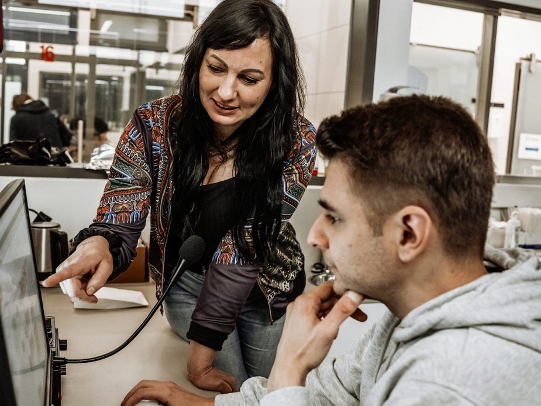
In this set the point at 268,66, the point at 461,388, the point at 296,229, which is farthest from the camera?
the point at 296,229

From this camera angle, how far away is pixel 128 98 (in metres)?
6.39

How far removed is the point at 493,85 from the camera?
5.91 meters

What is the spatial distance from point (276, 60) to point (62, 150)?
2069 millimetres

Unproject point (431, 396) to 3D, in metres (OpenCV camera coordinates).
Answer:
(0.17, 0.20, 0.69)

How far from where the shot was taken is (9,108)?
6.16 metres

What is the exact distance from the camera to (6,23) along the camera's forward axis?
5.40 m

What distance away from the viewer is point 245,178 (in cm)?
152

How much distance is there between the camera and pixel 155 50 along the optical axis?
623 cm

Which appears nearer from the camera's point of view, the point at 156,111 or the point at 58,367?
the point at 58,367

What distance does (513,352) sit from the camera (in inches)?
28.5

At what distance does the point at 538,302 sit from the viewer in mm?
768

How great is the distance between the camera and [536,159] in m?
5.36

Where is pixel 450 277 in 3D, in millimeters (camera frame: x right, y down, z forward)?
(232, 97, 848)

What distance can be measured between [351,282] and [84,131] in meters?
5.81

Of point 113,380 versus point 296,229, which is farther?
point 296,229

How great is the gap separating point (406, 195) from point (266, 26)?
0.77 meters

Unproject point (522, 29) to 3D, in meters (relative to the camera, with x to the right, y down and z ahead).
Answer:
(2.20, -1.51, 5.76)

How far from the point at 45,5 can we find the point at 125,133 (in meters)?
4.69

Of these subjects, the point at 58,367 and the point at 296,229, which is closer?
the point at 58,367

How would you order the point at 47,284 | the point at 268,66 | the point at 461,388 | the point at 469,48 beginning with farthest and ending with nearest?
the point at 469,48
the point at 268,66
the point at 47,284
the point at 461,388

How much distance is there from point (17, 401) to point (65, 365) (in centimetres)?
68

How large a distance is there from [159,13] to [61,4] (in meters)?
0.83
